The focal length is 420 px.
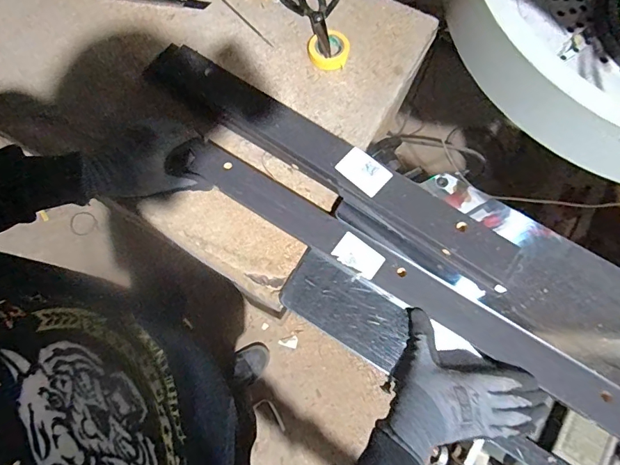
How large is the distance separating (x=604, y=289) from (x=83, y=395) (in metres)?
0.590

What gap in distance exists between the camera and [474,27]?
0.675m

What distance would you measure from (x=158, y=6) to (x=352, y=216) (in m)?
0.477

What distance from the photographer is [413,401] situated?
500mm

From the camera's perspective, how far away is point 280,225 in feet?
1.848

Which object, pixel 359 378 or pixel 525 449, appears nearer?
pixel 525 449

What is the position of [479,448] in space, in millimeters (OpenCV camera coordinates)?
(203, 261, 555)

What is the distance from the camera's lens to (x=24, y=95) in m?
0.623

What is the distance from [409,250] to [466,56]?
362 millimetres

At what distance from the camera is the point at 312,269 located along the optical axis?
580mm

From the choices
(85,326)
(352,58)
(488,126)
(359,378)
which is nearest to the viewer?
(85,326)

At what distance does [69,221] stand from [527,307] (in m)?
1.472

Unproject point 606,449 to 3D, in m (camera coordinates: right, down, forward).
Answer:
(0.347, 0.253, 0.550)

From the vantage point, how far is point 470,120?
1.610 m

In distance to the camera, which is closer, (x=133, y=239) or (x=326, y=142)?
(x=326, y=142)

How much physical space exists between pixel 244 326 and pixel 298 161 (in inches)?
41.13

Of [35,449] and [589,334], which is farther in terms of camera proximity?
[589,334]

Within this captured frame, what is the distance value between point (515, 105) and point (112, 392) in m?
0.666

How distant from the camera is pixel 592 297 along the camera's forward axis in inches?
22.20

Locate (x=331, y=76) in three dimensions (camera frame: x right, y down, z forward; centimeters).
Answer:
(3.2, -24.0, 64.2)

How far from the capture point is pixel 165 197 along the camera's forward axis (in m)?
0.589

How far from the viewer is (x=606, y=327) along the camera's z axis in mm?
557

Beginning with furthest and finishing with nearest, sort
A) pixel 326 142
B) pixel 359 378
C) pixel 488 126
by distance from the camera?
pixel 488 126 → pixel 359 378 → pixel 326 142
